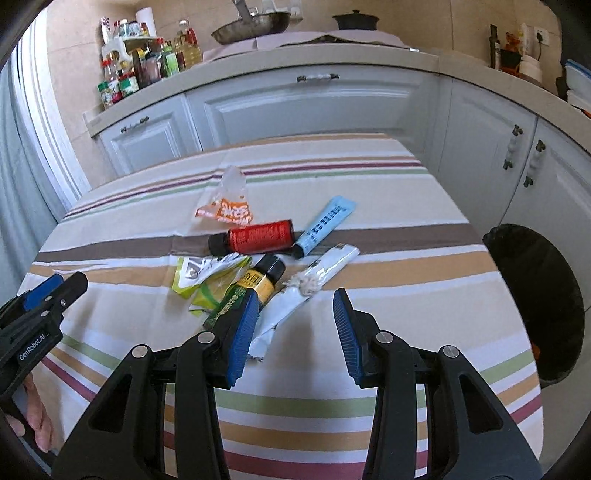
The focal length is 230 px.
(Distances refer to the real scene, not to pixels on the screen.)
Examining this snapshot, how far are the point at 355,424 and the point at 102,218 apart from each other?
43.5cm

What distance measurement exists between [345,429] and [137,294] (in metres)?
0.20

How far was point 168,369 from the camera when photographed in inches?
2.49

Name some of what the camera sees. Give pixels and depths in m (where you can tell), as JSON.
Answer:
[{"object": "white wrapper", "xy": [306, 291], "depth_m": 0.145}, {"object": "clear orange-printed bag", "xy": [229, 207]}, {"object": "red bottle", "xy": [258, 236], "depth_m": 0.174}, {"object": "striped tablecloth", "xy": [388, 191], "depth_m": 0.232}, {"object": "blue tube", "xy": [325, 225], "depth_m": 0.186}, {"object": "green packet", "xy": [203, 276], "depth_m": 0.137}]

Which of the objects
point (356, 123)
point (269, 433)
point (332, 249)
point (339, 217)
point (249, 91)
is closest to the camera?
point (269, 433)

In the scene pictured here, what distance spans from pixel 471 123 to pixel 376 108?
30.5 centimetres

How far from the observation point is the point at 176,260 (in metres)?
0.19

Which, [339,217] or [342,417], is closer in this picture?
[342,417]

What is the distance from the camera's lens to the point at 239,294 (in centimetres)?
13.8

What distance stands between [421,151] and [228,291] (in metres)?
0.84

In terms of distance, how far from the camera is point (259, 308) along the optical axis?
140mm

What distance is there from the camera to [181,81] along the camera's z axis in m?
0.48

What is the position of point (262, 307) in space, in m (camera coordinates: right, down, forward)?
(-0.023, 0.045, 0.142)

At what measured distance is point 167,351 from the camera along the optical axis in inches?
2.88

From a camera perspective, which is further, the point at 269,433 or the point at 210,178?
the point at 210,178

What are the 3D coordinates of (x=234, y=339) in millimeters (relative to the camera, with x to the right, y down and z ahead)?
(-24, 39, 80)

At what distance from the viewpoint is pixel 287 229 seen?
0.17 m

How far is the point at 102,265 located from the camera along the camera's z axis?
7.91 inches
